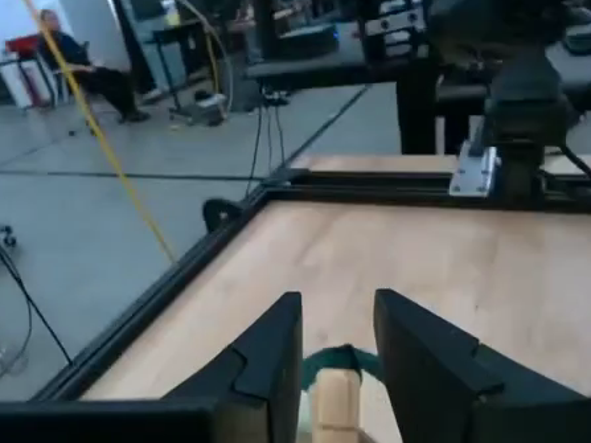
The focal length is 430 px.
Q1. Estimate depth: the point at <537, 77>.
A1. Close to 49 centimeters.

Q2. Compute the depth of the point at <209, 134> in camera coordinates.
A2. It's 418 centimeters away.

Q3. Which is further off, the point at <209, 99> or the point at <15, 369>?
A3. The more distant is the point at <209, 99>.

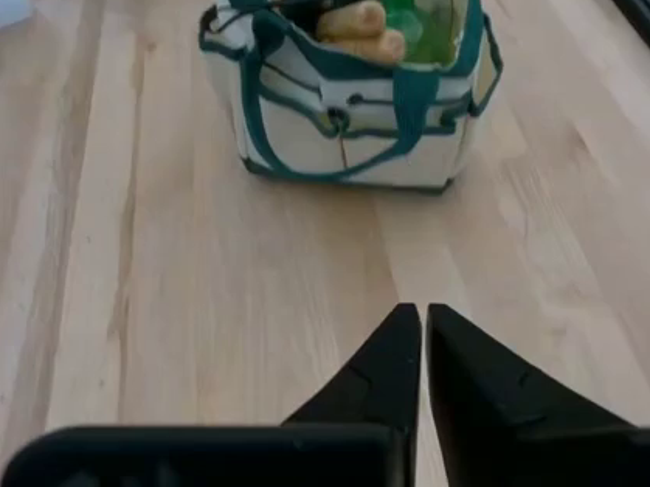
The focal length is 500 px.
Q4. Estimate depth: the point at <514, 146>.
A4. Close to 41 centimeters.

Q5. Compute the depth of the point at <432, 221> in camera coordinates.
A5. It's 38 centimeters away.

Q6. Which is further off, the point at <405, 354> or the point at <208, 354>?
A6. The more distant is the point at <208, 354>.

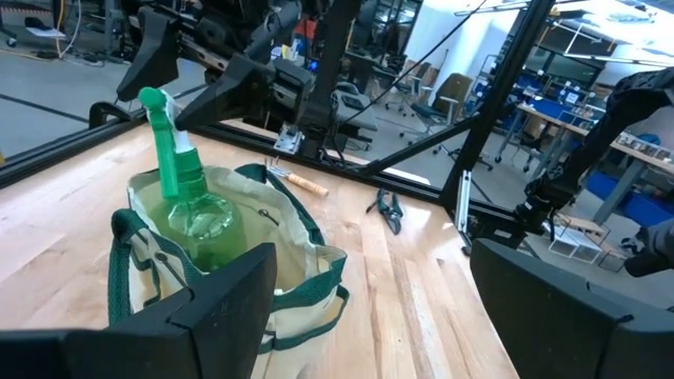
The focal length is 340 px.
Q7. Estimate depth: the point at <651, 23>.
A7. Close to 420 centimeters.

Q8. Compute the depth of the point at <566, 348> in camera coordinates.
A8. It's 7 centimeters away.

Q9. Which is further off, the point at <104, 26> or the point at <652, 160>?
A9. The more distant is the point at <104, 26>.

